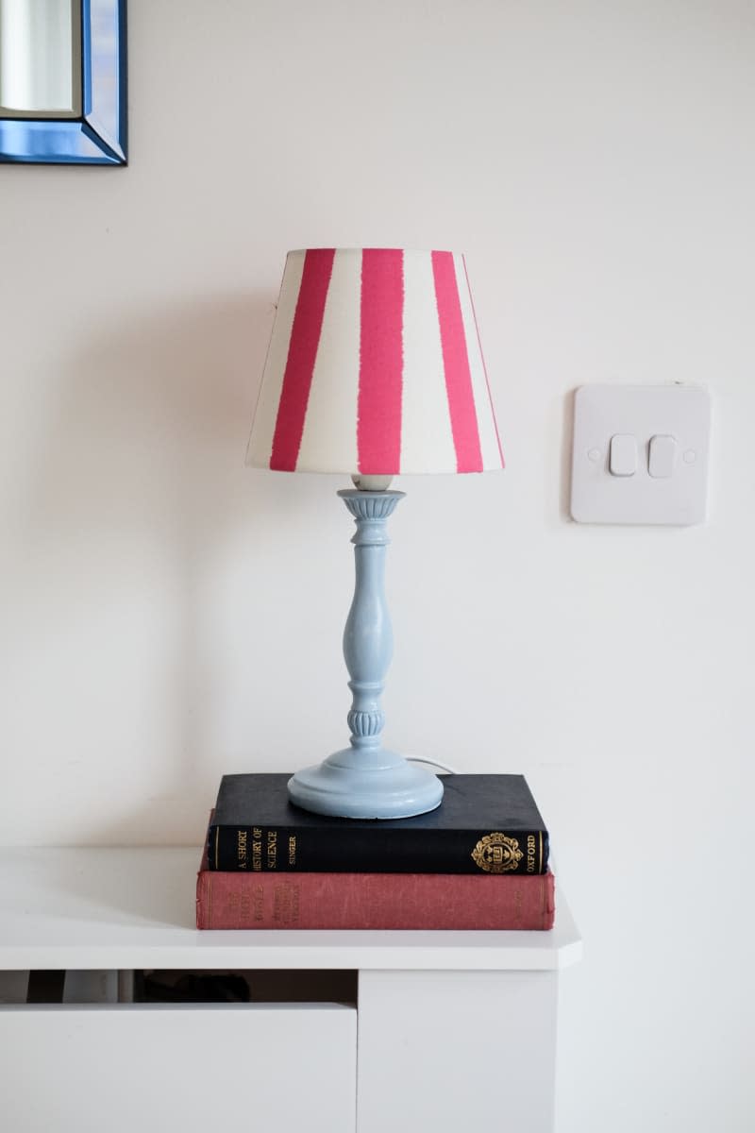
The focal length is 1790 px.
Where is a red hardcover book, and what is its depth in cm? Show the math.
Location: (374, 899)
Edge pixels: (197, 899), (554, 902)
Span in the image = √((554 − 197)² + (902 − 899)²) = 357 px
True span ≈ 20.3 cm
Distance from the camera = focal length × true span / span in the image = 1790 × 20.3 / 357 = 101.8 cm
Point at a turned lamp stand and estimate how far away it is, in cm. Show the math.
Location: (368, 669)
Edge pixels: (366, 817), (370, 491)
Span in the image = √((370 − 366)² + (817 − 491)²) = 326 px
True span ≈ 19.4 cm
Distance from the camera = focal length × true span / span in the image = 1790 × 19.4 / 326 = 106.5 cm
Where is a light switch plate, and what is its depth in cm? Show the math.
Location: (643, 426)
Edge pixels: (609, 522), (673, 384)
Span in the image = √((673 − 609)² + (522 − 384)²) = 152 px
True span ≈ 9.9 cm
Distance from the camera = focal length × true span / span in the image = 1790 × 9.9 / 152 = 116.6 cm
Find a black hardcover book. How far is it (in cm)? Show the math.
Location: (380, 845)
Edge pixels: (210, 832), (546, 832)
Span in the image = 546 − 210 = 336 px
True span ≈ 19.2 cm
Distance from the camera = focal length × true span / span in the image = 1790 × 19.2 / 336 = 102.3 cm
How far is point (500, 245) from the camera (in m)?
1.15
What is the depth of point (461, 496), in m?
1.17
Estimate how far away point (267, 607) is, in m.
1.17
